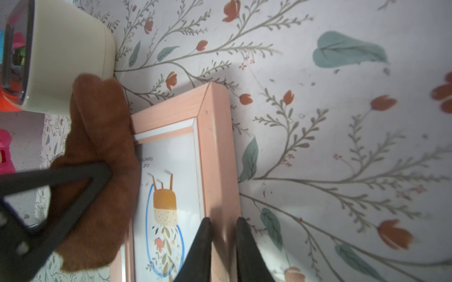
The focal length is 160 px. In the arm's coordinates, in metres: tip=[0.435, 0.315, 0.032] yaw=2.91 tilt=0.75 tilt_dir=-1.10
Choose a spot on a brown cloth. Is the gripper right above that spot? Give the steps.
Brown cloth: at (99, 139)
Where the gripper would land: (225, 228)
Error right in the image ≈ -0.109 m
Error up in the image ≈ 0.051 m
Image right, in the arm's axes = (cos(yaw), sin(yaw)) = (cos(2.91), sin(2.91)) = (-0.973, 0.230)
Image up, in the arm's axes = (-sin(yaw), cos(yaw)) = (-0.230, -0.973)
Move = error right * image right + error up * image up = -0.109 * (-0.973, 0.230) + 0.051 * (-0.230, -0.973) = (0.094, -0.075) m
New position = tip + move = (0.435, 0.315) + (0.094, -0.075) = (0.529, 0.240) m
Length of the move = sqrt(0.094^2 + (-0.075)^2) = 0.120 m
Lined up (within 0.02 m)? 0.120 >= 0.02, so no
